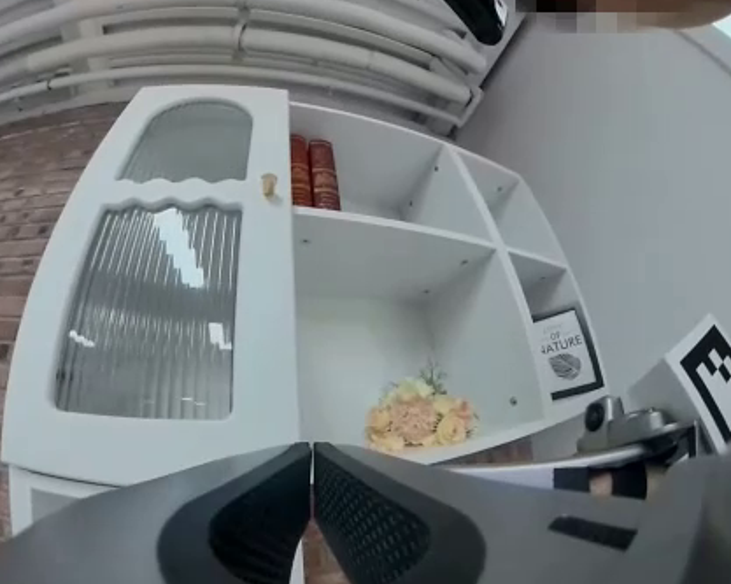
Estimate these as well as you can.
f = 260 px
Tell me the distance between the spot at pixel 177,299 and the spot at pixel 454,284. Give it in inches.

20.8 in

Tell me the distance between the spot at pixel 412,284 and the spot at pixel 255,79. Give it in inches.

41.6 in

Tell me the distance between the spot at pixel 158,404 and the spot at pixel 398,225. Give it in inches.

15.1 in

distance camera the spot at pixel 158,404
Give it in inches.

6.8 in

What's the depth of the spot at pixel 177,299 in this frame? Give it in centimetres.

22.1 cm

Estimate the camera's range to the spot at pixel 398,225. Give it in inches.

16.1 in

